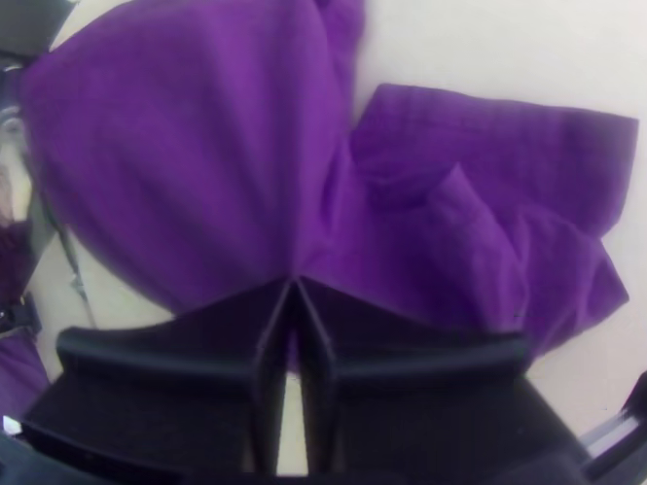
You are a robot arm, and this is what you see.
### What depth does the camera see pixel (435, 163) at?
15.8 cm

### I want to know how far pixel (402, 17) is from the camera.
16.8 cm

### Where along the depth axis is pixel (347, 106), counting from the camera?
17.1 cm

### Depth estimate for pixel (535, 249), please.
14.1 cm

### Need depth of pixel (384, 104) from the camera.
16.3 cm

